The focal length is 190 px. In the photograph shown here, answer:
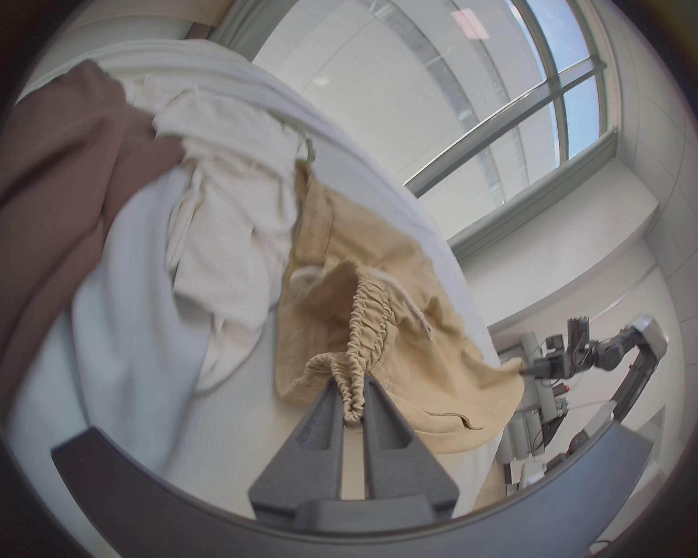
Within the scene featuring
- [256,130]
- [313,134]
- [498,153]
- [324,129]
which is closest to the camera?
[256,130]

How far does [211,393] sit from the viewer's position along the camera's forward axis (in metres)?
0.08

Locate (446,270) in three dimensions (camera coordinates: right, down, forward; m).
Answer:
(0.385, -0.034, 0.688)

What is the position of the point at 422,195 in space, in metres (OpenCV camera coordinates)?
(0.588, -0.656, 1.355)

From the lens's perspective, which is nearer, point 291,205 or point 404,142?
point 291,205

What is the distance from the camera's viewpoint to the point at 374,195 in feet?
1.53

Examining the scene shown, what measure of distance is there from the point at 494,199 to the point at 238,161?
79.28 inches

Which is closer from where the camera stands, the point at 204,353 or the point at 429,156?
the point at 204,353

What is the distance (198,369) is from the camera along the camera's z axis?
75 millimetres

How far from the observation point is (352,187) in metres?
0.37

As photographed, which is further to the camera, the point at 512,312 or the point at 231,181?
the point at 512,312

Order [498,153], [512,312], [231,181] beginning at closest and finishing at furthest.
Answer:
[231,181] < [498,153] < [512,312]

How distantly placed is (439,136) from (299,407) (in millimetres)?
1592

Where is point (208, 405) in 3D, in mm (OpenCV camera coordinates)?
(-77, 70, 76)

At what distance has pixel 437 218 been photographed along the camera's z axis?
155.3 centimetres

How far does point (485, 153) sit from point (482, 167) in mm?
118

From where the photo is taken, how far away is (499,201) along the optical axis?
1.41m

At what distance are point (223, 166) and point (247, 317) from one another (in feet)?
0.36

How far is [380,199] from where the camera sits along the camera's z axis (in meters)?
0.48

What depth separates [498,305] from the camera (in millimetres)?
1612

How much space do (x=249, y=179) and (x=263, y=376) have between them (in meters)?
0.14

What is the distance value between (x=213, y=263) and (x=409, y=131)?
1.44 metres

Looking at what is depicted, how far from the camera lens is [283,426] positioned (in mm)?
96
